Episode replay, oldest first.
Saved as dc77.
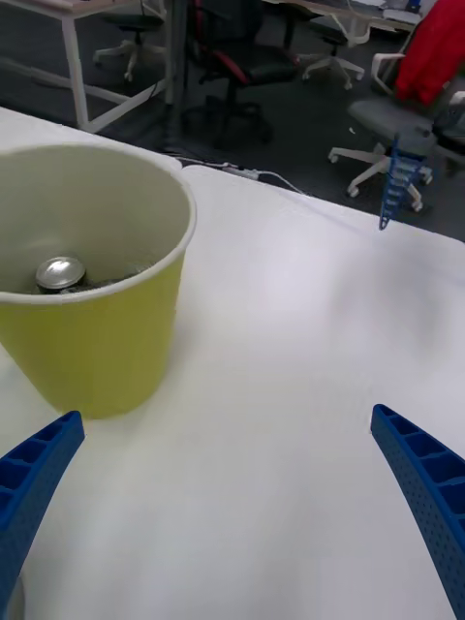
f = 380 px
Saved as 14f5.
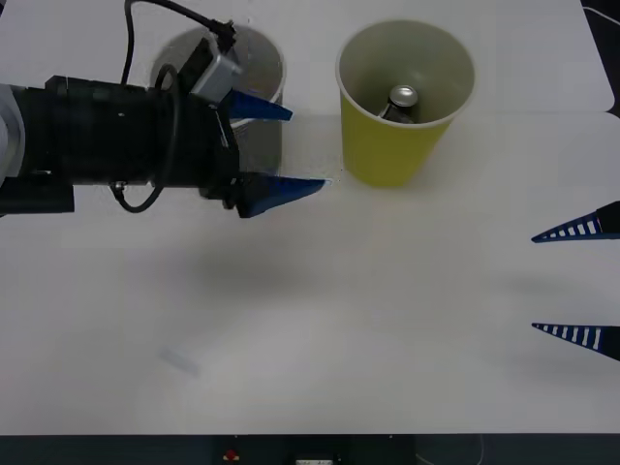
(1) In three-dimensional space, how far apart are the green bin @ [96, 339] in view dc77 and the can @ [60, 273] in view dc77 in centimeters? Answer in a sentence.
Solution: The actual distance between the green bin @ [96, 339] in view dc77 and the can @ [60, 273] in view dc77 is close to 15.8 centimeters.
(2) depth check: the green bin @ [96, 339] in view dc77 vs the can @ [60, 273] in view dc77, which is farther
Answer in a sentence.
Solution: Comparing how far the green bin @ [96, 339] in view dc77 and the can @ [60, 273] in view dc77 are from the camera, the farther is the can.
